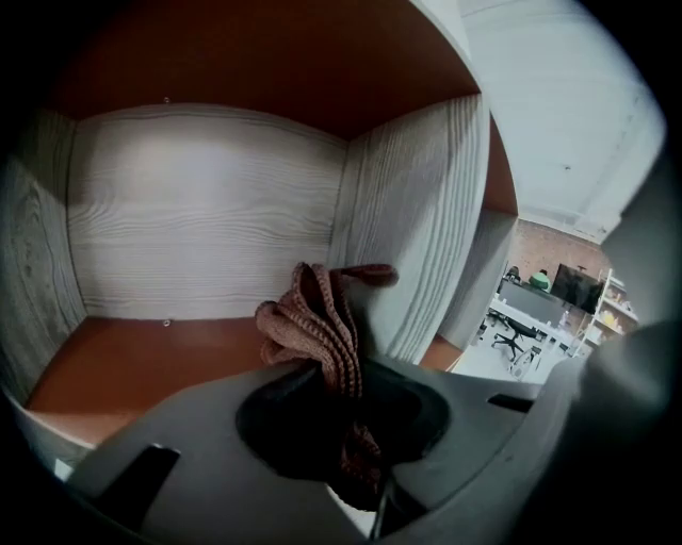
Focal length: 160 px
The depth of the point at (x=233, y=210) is 4.8 in.
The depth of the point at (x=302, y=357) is 3.5 in.
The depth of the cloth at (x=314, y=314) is 3.5 in.
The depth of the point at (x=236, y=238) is 5.1 in.
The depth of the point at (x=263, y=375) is 2.6 in.
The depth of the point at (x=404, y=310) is 4.0 in.
